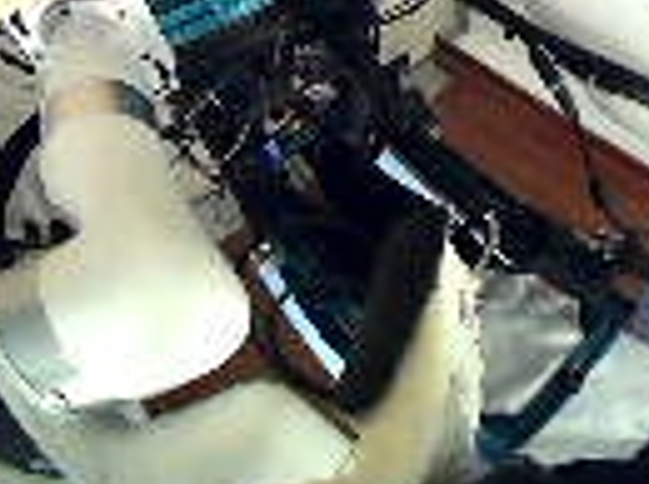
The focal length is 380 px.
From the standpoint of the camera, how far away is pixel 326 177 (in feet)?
3.320

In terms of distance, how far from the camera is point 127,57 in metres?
0.312

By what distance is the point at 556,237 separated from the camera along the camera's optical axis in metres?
0.668

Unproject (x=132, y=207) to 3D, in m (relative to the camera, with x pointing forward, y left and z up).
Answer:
(0.218, 0.103, 0.008)

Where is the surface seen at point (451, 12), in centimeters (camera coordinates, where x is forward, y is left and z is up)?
(157.1, -62.1, 105.6)

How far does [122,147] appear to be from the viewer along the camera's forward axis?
24.1cm

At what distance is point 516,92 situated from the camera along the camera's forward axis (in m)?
1.531

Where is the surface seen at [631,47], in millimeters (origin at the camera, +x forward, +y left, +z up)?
(204, -226, 109)

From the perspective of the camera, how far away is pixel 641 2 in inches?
7.50

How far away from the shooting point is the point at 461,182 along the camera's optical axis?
778 mm

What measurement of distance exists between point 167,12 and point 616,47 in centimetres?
43.4

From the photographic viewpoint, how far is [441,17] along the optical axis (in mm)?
1554

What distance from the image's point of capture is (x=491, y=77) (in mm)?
1570
